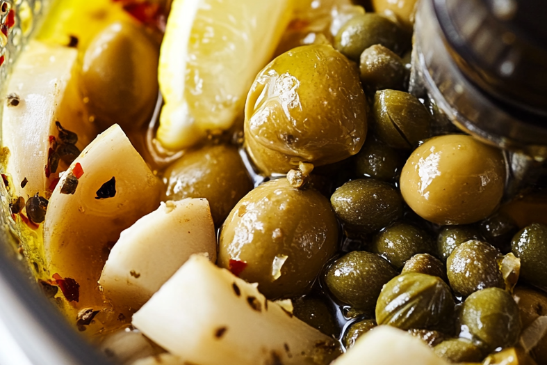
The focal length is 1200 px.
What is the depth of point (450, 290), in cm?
18.7
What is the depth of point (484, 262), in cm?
18.7
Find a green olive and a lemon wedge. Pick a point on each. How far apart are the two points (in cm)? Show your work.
Green olive: at (304, 110), depth ~ 19.3 cm
Lemon wedge: at (240, 15), depth ~ 21.7 cm
Gap in the image plane ~ 2.1 cm
Depth gap = 21.7 - 19.3 = 2.4 cm
Total distance = sqrt(gap in the image plane**2 + depth gap**2) = sqrt(2.1**2 + 2.4**2) = 3.2 cm
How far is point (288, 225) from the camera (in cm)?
19.0
